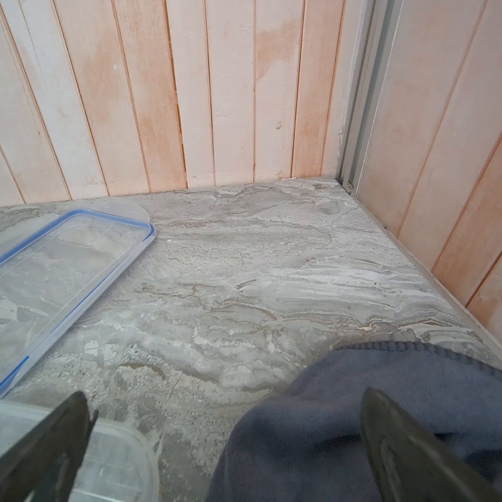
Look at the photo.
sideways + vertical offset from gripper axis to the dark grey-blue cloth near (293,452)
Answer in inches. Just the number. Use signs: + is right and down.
(+1.2, +2.2)

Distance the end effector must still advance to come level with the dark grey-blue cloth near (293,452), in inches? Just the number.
0.7

